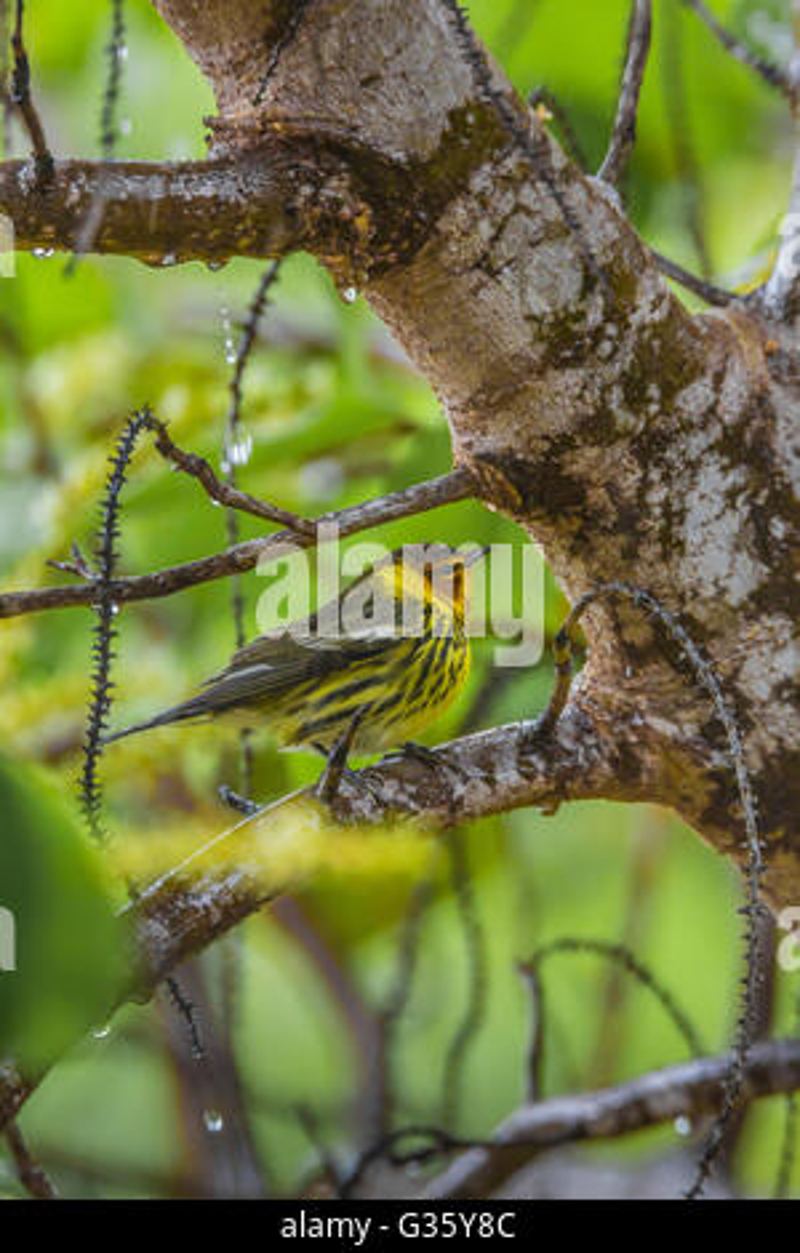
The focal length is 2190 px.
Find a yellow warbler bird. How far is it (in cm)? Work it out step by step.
Pixel: (353, 662)
Edge pixels: (110, 739), (465, 609)
Size in the image = sqrt((465 - 110)^2 + (739 - 609)^2) = 378 px
True size ≈ 11.5 cm
Depth = focal length * true size / size in the image = 2190 * 11.5 / 378 = 66.6 cm
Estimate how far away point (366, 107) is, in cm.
47.3
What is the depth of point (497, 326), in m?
0.492
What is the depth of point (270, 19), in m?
0.474
